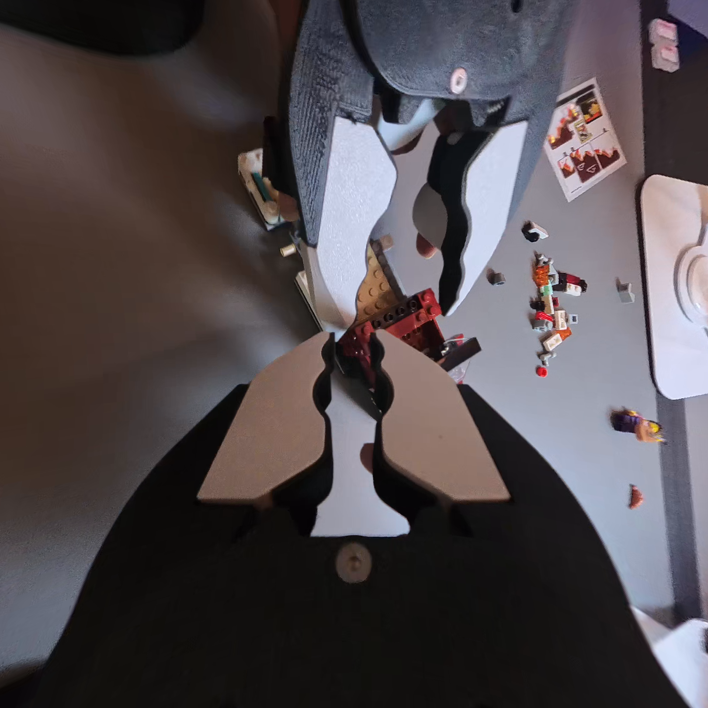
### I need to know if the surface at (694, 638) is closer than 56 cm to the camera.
yep

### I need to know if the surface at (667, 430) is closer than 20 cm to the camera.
nope

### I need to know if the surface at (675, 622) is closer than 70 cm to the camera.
yep

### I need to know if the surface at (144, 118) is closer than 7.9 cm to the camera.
nope

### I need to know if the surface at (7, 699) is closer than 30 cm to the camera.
yep

